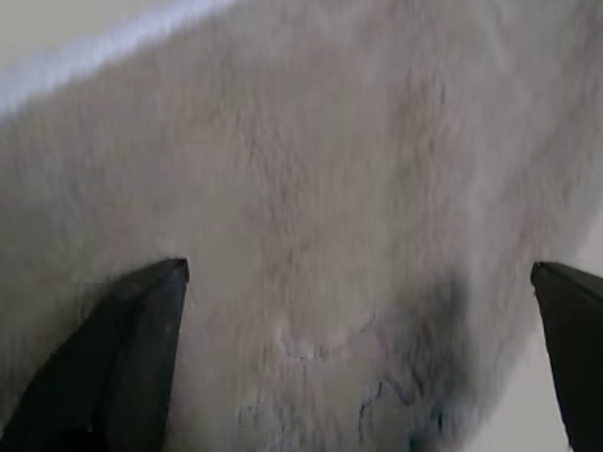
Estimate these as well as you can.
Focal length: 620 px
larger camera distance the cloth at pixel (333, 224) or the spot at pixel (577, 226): The spot at pixel (577, 226).
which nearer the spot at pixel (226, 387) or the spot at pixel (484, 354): The spot at pixel (226, 387).
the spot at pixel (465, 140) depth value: 18.0 centimetres.
